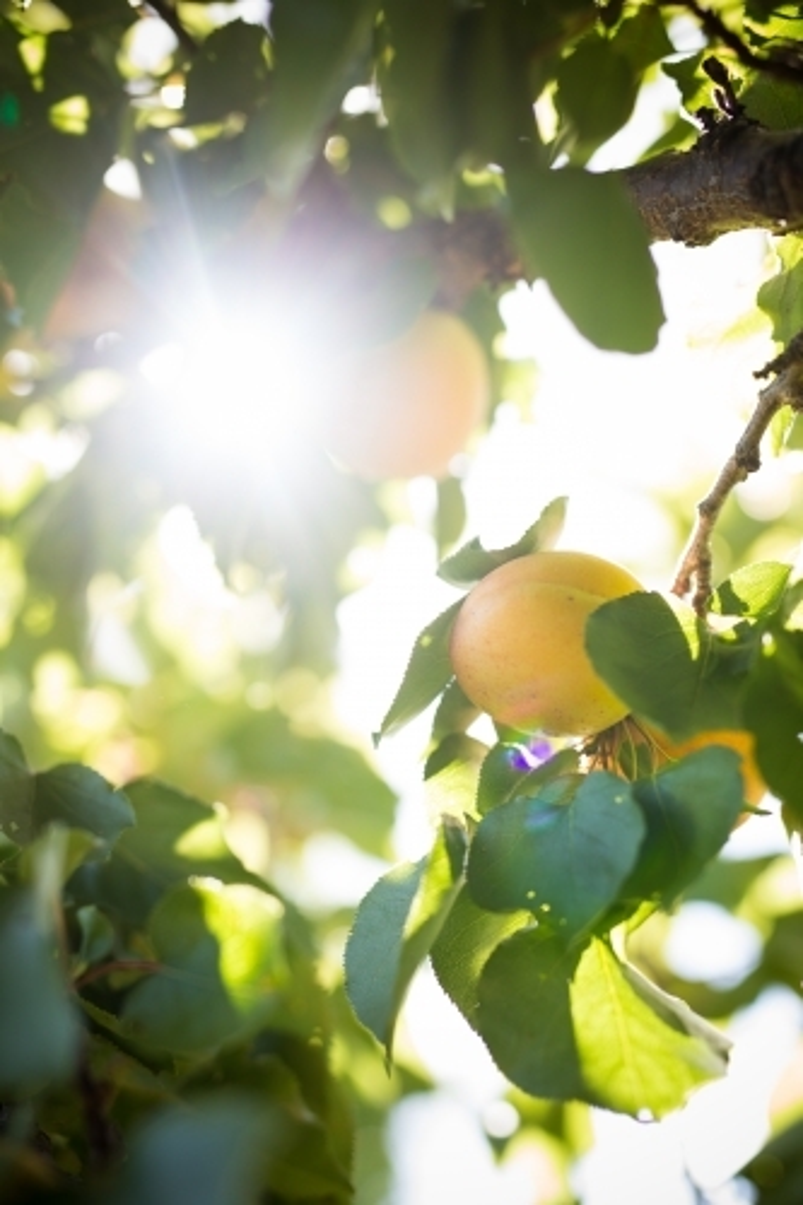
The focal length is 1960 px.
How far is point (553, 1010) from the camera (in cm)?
47.2
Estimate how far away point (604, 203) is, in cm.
46.1
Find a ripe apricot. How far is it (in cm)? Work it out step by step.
Pixel: (538, 642)
Edges: (526, 729), (551, 553)
Size in pixels = sqrt((551 - 526)**2 + (729 - 553)**2) = 178 px
Physical size ~ 4.9 cm
Depth = focal length * physical size / size in pixels = 1960 * 4.9 / 178 = 54.0 cm
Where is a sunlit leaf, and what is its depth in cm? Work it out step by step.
Pixel: (399, 931)
Edges: (360, 1018), (452, 823)
Size in pixels = sqrt((452 - 360)**2 + (1018 - 823)**2) = 216 px
Physical size ~ 5.2 cm
Depth = focal length * physical size / size in pixels = 1960 * 5.2 / 216 = 47.2 cm
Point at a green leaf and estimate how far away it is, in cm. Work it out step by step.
Pixel: (592, 1030)
Edges: (481, 982), (710, 1078)
Size in pixels = sqrt((710 - 481)**2 + (1078 - 982)**2) = 248 px
Physical size ~ 6.0 cm
Depth = focal length * physical size / size in pixels = 1960 * 6.0 / 248 = 47.4 cm
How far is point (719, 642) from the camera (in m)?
0.50
